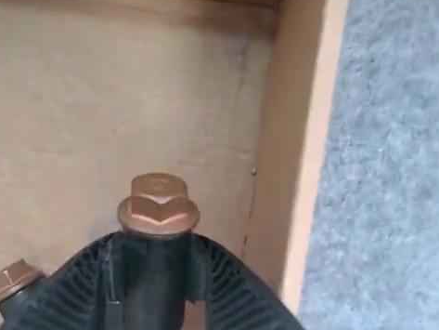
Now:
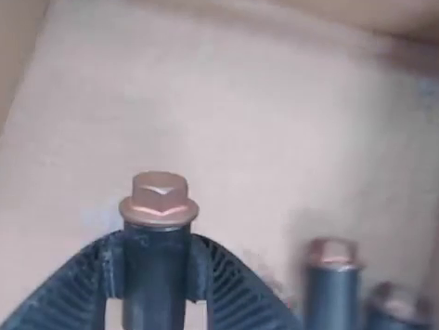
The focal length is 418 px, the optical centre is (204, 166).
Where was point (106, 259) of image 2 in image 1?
on the gripper
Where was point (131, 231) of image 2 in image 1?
on the gripper
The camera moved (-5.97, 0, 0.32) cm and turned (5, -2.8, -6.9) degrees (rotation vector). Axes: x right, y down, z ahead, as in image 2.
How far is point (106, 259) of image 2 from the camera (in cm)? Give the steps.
In image 1: it moves with the camera, so can't triangulate
Depth ≈ 11.2 cm
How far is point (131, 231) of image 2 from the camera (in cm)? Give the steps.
In image 1: it moves with the camera, so can't triangulate
Depth ≈ 11.1 cm
